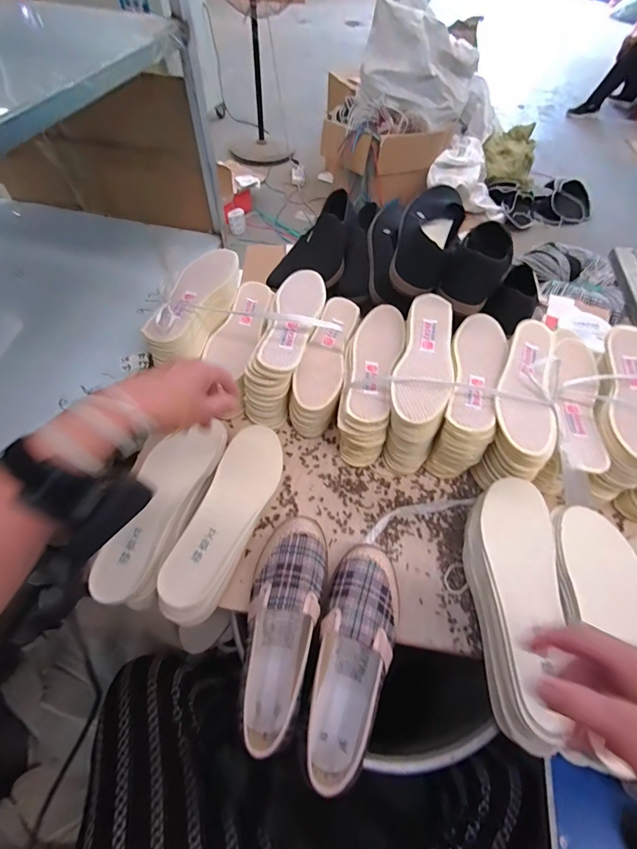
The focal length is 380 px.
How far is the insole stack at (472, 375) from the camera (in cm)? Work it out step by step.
Endpoints: (486, 315), (450, 479)
Real span ≈ 25.6 cm
Span in pixels = sqrt((486 - 450)^2 + (479 - 315)^2) = 168 px
Depth = focal length * real span / span in pixels = 380 * 25.6 / 168 = 57.9 cm
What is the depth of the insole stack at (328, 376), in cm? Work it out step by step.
Endpoints: (342, 298), (302, 437)
Real span ≈ 24.0 cm
Span in pixels = sqrt((342 - 302)^2 + (437 - 298)^2) = 145 px
Depth = focal length * real span / span in pixels = 380 * 24.0 / 145 = 62.9 cm
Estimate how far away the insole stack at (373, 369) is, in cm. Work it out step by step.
Endpoints: (387, 304), (353, 467)
Real span ≈ 26.0 cm
Span in pixels = sqrt((387 - 353)^2 + (467 - 304)^2) = 167 px
Depth = focal length * real span / span in pixels = 380 * 26.0 / 167 = 59.2 cm
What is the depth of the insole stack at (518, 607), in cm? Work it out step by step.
Endpoints: (500, 479), (534, 755)
Real span ≈ 31.9 cm
Span in pixels = sqrt((534 - 500)^2 + (755 - 479)^2) = 278 px
Depth = focal length * real span / span in pixels = 380 * 31.9 / 278 = 43.6 cm
